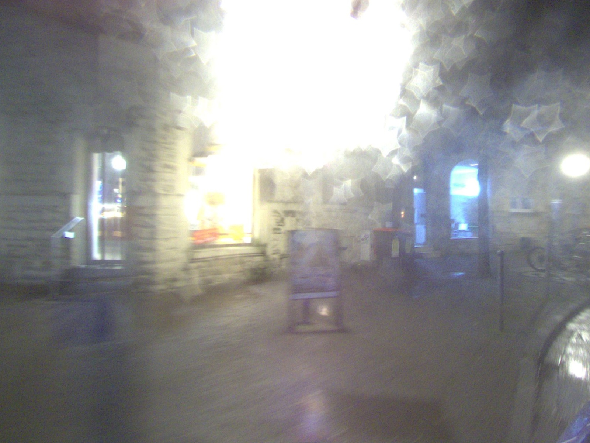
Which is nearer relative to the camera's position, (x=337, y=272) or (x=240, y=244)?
(x=240, y=244)

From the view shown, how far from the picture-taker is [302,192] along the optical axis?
29.8 ft

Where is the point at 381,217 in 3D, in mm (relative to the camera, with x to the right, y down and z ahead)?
(2714, -118, 11328)

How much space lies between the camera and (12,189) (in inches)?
273

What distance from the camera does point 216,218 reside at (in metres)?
7.51

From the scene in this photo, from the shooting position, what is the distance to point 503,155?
51.0 feet

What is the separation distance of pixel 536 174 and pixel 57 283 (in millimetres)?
18818

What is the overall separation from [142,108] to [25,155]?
6682mm

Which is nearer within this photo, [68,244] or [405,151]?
[68,244]

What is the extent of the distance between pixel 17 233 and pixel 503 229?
1653 centimetres

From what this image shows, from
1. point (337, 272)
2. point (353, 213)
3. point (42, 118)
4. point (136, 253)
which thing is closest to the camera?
point (136, 253)

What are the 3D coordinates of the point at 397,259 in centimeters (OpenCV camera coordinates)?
(281, 99, 992)

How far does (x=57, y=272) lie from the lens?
6715 mm

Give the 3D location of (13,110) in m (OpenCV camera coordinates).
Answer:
(-5.17, -1.97, 6.92)

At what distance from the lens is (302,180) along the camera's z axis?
9115 millimetres

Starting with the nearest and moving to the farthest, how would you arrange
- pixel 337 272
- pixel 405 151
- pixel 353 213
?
pixel 337 272 → pixel 353 213 → pixel 405 151

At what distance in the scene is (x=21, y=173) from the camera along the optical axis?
6.88 m

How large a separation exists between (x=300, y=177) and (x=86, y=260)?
484 centimetres

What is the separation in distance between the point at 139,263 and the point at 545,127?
18466 mm

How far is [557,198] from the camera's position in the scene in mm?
17592

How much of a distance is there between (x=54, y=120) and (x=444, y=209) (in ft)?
39.7

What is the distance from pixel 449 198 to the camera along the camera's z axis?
45.1ft

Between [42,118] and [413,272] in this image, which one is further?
[413,272]
